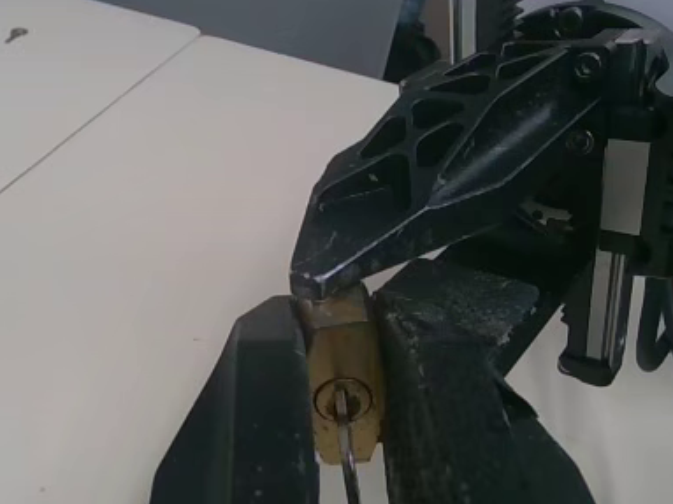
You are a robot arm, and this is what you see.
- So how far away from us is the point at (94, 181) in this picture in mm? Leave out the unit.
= 380
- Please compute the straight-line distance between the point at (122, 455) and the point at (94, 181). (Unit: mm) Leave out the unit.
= 184
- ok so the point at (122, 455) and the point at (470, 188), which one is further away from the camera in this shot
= point at (122, 455)
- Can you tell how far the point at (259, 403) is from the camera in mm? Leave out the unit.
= 70
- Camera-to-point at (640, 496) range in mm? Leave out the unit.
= 288
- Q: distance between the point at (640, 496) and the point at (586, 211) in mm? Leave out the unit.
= 197
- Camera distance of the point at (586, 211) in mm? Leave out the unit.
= 141
